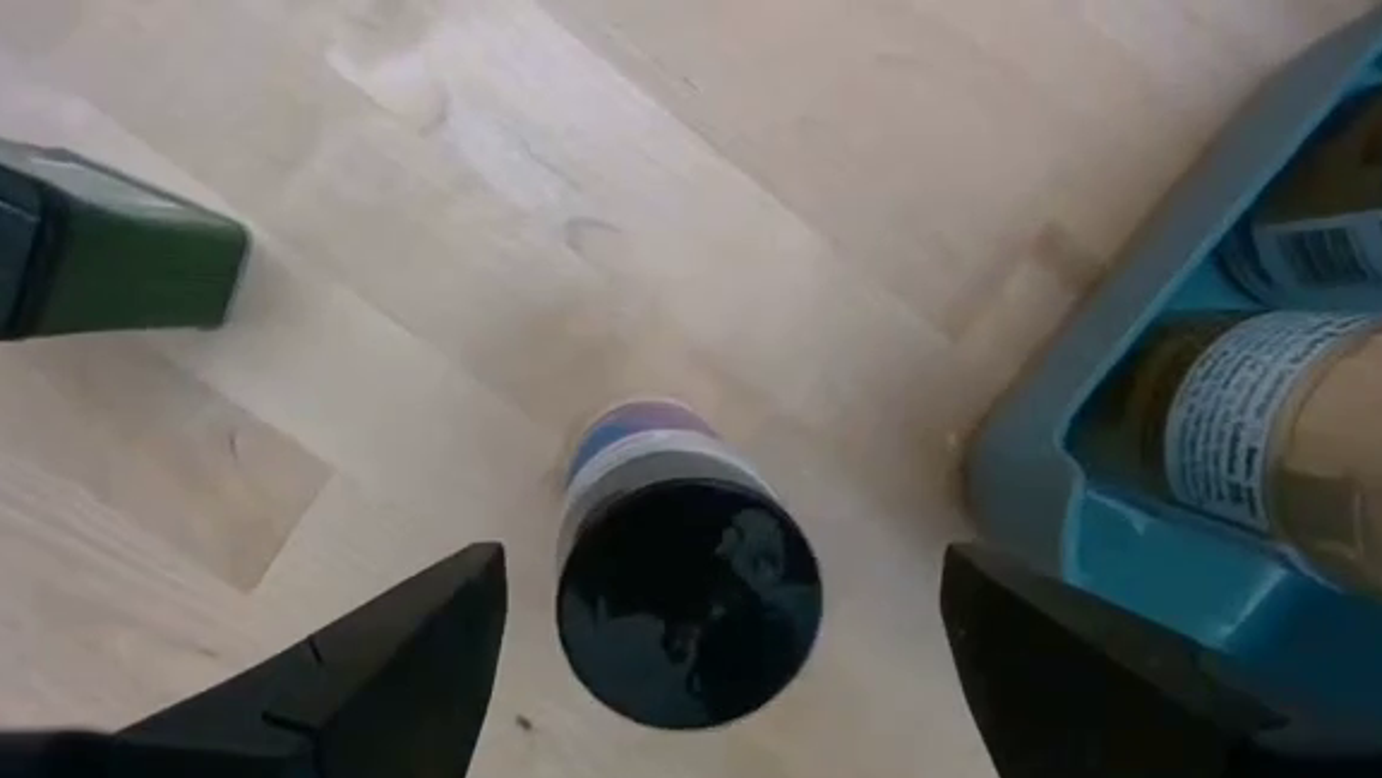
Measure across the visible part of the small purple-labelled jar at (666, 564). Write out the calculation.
Real size ≈ 4.1 cm
Endpoints: (557, 561), (818, 570)
Apparent size = √((818 - 557)² + (570 - 561)²) = 261 px
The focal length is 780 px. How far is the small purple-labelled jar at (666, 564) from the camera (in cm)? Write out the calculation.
Distance = focal length × real size / apparent size = 780 × 4.1 / 261 = 12.3 cm
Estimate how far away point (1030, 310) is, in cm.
23.4
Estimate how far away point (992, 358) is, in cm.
23.6
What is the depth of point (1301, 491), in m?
0.15
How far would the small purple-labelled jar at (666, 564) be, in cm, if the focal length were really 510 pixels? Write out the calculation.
Distance = focal length × real size / apparent size = 510 × 4.1 / 261 = 8.0 cm
